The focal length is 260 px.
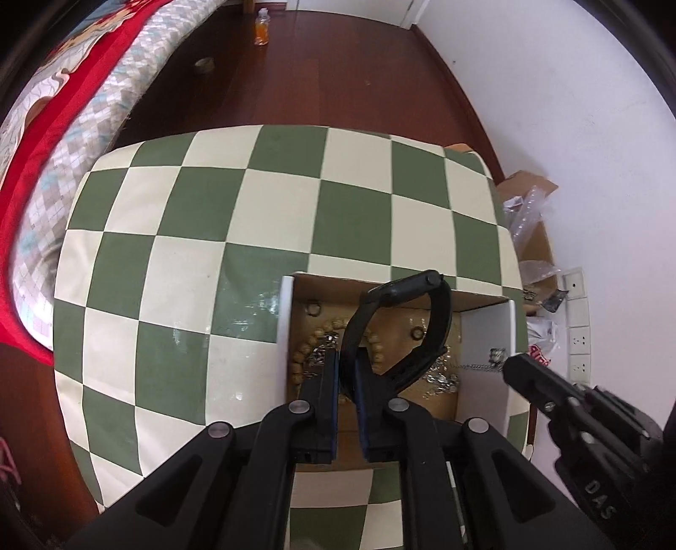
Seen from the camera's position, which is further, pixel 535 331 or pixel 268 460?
pixel 535 331

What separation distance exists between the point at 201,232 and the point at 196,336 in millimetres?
94

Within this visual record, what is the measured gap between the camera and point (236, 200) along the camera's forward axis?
22.2cm

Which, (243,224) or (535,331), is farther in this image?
(535,331)

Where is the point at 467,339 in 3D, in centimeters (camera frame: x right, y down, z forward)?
(12.7, 5.3, 23.3)

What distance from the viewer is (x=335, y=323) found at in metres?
0.21

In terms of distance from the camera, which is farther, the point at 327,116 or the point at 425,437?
the point at 327,116

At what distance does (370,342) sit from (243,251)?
13.6 centimetres

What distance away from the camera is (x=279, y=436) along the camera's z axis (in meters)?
0.07

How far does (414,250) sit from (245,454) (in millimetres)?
231

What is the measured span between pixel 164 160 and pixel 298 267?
7.80 inches

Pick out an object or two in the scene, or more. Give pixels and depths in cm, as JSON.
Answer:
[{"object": "tablecloth", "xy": [249, 313], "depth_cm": 20.7}, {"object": "box", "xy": [287, 339], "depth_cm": 14.1}]

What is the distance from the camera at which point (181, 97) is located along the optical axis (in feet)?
2.29

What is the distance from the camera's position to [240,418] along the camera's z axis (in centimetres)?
18.7

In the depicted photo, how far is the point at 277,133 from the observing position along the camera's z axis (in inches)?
9.69

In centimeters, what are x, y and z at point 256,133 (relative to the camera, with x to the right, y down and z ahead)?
(-9.2, -16.9, 24.1)

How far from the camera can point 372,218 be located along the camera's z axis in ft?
0.82

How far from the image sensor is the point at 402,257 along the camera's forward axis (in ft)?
0.81
